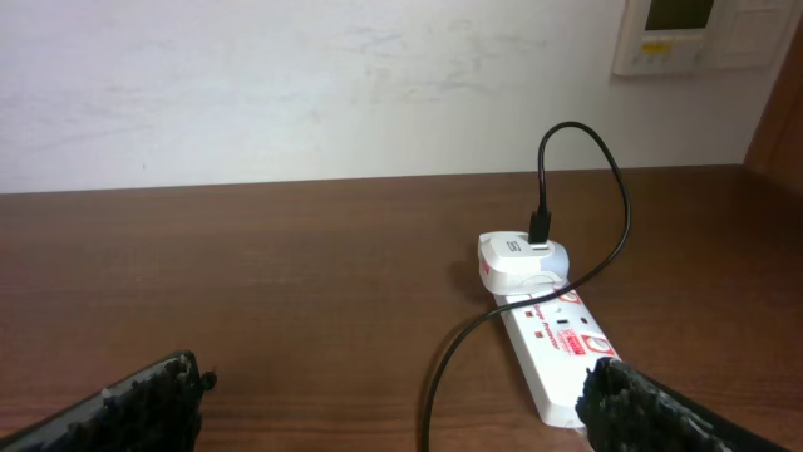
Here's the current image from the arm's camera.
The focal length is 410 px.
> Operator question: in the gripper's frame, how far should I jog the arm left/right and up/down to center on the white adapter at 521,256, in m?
0.099 meters to the right and 0.090 meters down
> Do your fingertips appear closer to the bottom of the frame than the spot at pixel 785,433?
no
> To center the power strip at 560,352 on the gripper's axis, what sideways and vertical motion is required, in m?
0.113 meters to the right and 0.129 meters down
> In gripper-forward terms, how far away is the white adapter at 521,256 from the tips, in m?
0.219 meters
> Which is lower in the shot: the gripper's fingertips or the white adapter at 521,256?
the gripper's fingertips
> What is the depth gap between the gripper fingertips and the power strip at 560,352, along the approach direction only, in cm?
15.1 centimeters
